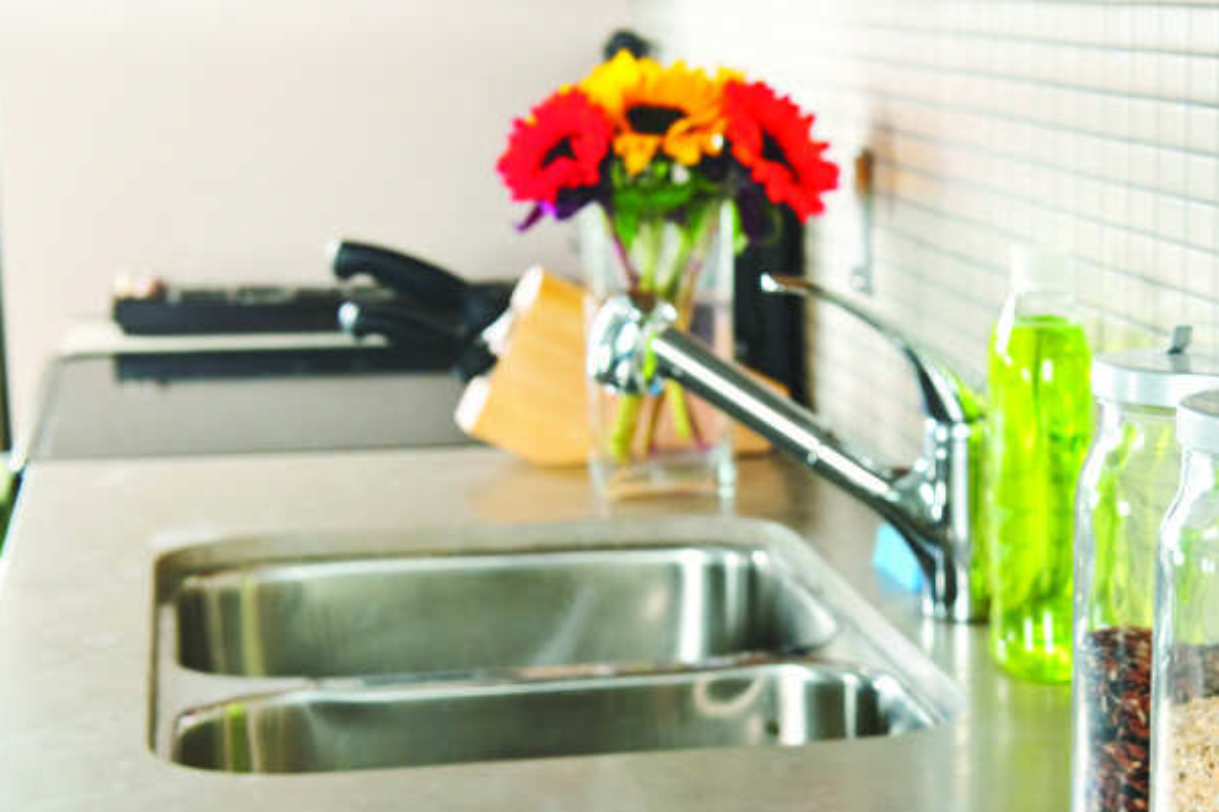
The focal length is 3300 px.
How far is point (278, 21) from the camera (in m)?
3.365
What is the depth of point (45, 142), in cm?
332.7
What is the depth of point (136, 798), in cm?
157.3
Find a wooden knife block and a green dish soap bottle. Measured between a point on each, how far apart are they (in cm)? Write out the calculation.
Wooden knife block: at (543, 379), depth ≈ 242.1 cm
Green dish soap bottle: at (1033, 464), depth ≈ 179.7 cm
Gap in the image plane ≈ 33.9 cm
Depth gap = 242.1 - 179.7 = 62.4 cm
Distance = √(gap in the image plane² + depth gap²) = √(33.9² + 62.4²) = 71.0 cm
